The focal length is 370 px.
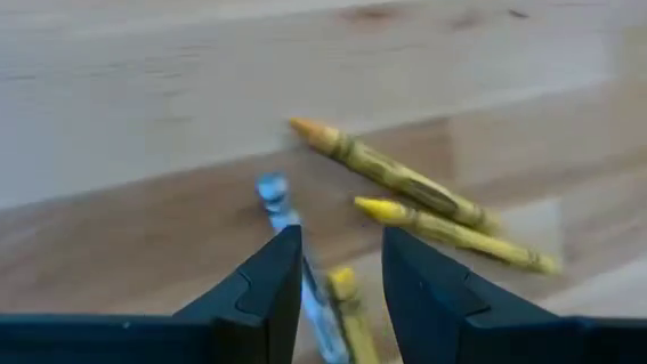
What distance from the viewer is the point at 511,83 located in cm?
15.1

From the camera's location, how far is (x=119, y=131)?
0.352 ft

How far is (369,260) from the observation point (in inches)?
5.34

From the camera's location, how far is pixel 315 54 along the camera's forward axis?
124 mm

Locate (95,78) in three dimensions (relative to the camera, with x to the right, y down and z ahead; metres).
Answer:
(-0.067, -0.030, 0.104)

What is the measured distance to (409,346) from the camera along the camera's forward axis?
84mm

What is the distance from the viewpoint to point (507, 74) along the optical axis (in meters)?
0.149

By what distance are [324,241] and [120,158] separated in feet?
0.231

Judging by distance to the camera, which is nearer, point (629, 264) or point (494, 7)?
point (494, 7)

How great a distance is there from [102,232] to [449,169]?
12.2 cm

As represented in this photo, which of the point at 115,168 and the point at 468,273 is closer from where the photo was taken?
the point at 468,273

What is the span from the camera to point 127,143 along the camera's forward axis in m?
0.108

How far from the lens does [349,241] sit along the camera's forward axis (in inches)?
5.22

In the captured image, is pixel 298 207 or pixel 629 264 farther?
pixel 629 264

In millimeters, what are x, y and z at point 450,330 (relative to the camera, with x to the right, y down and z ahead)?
(22, 26, 65)

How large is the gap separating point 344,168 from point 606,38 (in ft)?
0.445

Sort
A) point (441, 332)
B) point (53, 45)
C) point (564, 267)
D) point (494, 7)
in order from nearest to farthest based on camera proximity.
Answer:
point (441, 332)
point (53, 45)
point (494, 7)
point (564, 267)

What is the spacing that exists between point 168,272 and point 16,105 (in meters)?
0.064

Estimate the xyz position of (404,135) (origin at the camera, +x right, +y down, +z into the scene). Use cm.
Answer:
(3.0, -1.7, 13.7)

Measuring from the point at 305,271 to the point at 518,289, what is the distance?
0.096 m

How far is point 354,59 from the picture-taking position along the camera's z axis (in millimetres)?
129

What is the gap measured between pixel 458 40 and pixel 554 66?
0.048 meters

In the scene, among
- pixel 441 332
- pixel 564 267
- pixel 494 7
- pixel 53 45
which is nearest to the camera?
pixel 441 332
